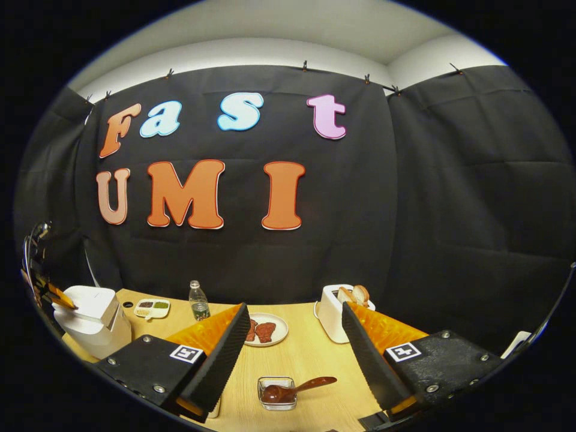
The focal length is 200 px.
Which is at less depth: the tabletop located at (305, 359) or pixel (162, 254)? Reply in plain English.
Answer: When the tabletop located at (305, 359) and pixel (162, 254) are compared by distance to the camera, the closer is the tabletop located at (305, 359).
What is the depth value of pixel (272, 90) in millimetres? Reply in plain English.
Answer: Pixel (272, 90) appears at a camera distance of 717 millimeters.
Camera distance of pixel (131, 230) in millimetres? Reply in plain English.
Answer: Pixel (131, 230) appears at a camera distance of 671 millimeters.
